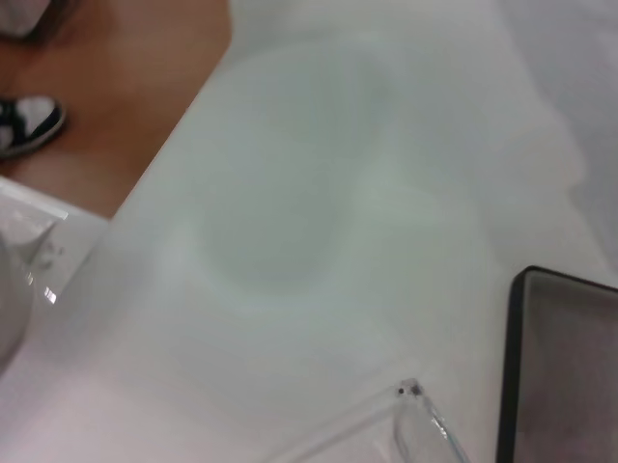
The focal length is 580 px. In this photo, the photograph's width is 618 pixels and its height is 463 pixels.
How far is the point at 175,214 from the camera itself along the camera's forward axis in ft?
1.08

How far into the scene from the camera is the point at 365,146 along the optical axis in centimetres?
36.7

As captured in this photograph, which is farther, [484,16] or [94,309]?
[484,16]

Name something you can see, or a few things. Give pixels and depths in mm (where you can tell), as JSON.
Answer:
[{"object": "case", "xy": [564, 370], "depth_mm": 309}, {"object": "glasses", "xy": [416, 425]}]

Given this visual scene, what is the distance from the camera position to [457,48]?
0.41 meters

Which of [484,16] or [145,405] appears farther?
[484,16]

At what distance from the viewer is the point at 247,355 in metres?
0.30

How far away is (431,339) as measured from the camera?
0.32 m

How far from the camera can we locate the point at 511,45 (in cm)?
42.1

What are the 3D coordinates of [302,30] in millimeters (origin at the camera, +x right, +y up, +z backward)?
(-9, 139, -402)

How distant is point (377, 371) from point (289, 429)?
0.05m

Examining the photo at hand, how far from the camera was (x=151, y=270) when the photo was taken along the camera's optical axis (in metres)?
0.31

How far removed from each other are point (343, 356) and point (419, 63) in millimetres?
212

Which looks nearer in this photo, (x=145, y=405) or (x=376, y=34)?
(x=145, y=405)

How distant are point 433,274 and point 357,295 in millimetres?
47

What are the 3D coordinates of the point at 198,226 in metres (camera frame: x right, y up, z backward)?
(-0.066, 0.004, -0.329)

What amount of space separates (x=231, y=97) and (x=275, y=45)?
5.4 centimetres

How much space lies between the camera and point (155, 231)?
323 millimetres
